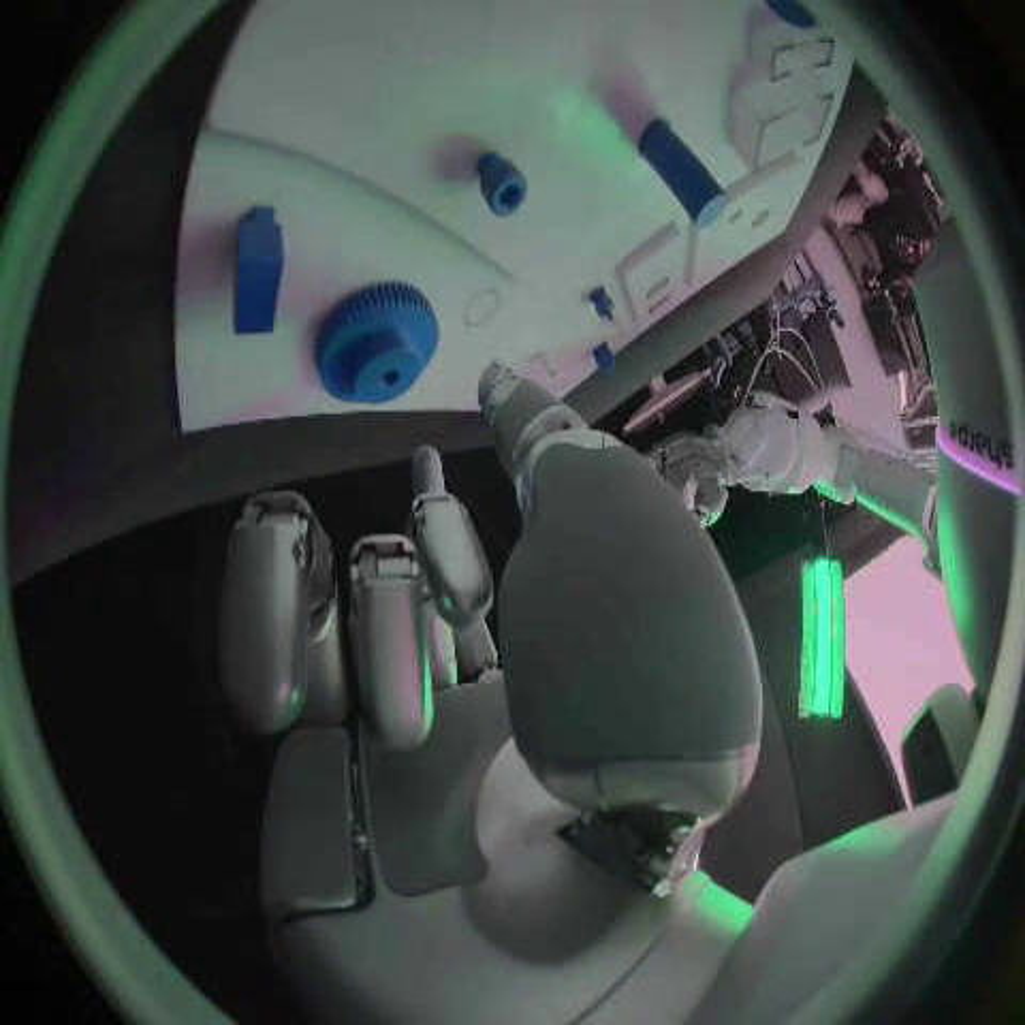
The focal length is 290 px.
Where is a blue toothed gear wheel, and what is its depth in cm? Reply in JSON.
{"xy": [379, 340], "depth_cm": 10.8}
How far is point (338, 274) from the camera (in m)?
0.084
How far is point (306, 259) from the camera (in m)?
0.070
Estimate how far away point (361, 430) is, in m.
0.208
